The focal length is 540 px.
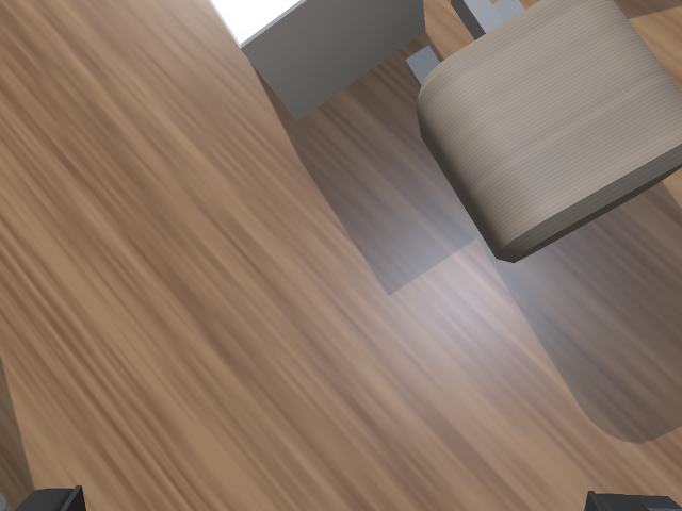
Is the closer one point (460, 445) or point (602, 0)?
point (602, 0)

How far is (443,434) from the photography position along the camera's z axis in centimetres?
12.6

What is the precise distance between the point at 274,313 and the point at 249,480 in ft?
0.136

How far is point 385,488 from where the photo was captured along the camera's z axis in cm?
12.7

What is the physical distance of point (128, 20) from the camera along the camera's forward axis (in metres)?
0.157

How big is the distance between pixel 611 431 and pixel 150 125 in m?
0.139

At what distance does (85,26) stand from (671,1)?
0.156 meters

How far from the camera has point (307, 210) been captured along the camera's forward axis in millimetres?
139

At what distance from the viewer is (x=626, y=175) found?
0.296 ft

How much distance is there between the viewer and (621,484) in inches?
4.62

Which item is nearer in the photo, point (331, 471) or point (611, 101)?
point (611, 101)

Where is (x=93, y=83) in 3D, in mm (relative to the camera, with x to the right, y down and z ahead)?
(-72, -50, 157)

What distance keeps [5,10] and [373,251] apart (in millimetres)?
137

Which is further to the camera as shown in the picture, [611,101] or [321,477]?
[321,477]

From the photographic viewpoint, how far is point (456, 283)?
0.129 meters

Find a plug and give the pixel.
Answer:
[547, 118]

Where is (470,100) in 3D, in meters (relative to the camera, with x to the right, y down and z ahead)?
(0.023, -0.028, 0.097)

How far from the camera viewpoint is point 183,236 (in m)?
0.145
